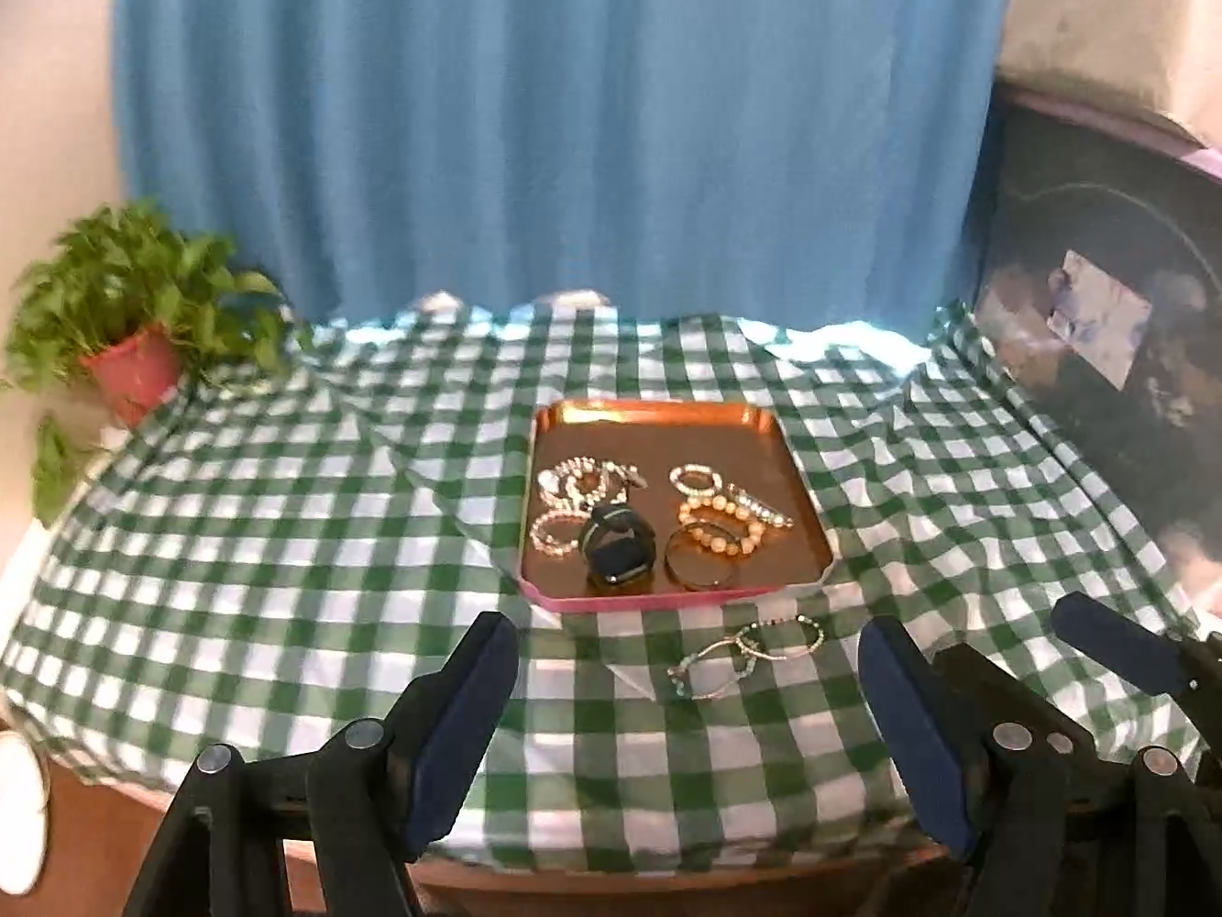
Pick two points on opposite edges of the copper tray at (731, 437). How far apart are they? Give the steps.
Physical size ≈ 26.0 cm
Edges: (526, 506), (812, 506)
Size in the image = 812 − 526 = 286 px
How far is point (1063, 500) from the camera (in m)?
0.55
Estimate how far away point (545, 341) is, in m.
0.71
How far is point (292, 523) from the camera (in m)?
0.44
